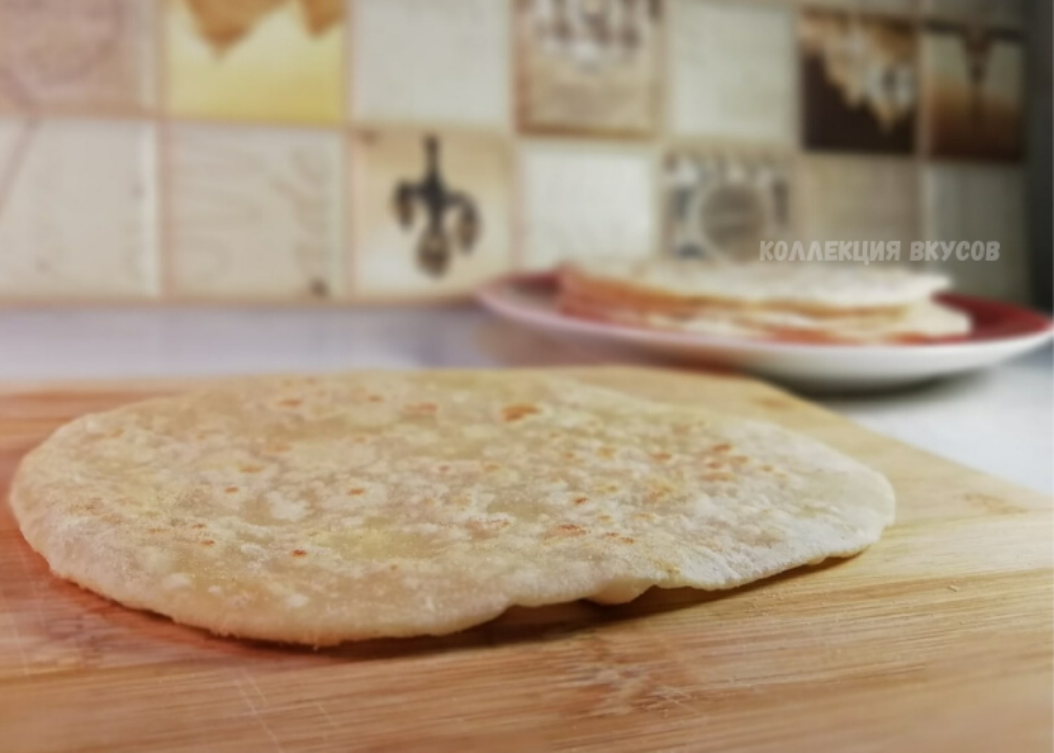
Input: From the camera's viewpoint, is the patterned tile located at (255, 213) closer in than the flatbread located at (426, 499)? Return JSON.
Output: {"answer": false}
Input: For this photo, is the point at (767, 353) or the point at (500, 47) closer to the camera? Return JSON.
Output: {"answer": "point at (767, 353)"}
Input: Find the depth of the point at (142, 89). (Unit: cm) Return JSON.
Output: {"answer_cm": 76.2}
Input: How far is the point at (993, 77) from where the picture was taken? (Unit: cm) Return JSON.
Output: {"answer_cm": 92.6}
